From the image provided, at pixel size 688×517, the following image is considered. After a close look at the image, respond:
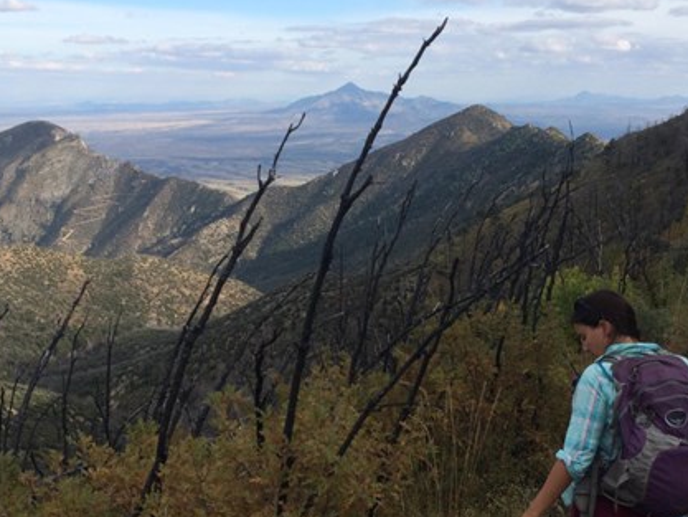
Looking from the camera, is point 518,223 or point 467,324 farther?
point 518,223

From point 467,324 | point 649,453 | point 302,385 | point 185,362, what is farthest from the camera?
point 467,324

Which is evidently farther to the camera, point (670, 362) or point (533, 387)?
point (533, 387)

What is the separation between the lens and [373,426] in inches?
149

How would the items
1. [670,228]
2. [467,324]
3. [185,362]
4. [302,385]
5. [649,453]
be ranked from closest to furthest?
1. [185,362]
2. [649,453]
3. [302,385]
4. [467,324]
5. [670,228]

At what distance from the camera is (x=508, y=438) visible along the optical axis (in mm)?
5582

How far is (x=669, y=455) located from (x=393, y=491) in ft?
4.10

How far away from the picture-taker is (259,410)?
3254mm

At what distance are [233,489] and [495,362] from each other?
290cm

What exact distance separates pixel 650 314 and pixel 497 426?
11.6 ft

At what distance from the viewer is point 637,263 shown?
40.4 ft

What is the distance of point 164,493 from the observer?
2883 millimetres

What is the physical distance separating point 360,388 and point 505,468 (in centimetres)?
155

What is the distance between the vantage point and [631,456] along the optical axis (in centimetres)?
326

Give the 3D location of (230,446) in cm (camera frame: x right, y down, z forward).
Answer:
(-47, 77, 313)

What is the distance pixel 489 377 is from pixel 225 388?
2.59 meters

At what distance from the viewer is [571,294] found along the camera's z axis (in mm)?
10215

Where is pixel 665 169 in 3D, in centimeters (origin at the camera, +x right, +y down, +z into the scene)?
(2009, -556, 4868)

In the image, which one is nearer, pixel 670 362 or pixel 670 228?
pixel 670 362

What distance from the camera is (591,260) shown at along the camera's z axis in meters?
13.5

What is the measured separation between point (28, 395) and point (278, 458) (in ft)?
4.20

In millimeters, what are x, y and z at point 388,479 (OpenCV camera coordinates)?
(215, 1069, 3720)

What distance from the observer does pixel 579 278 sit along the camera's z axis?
10.5 meters
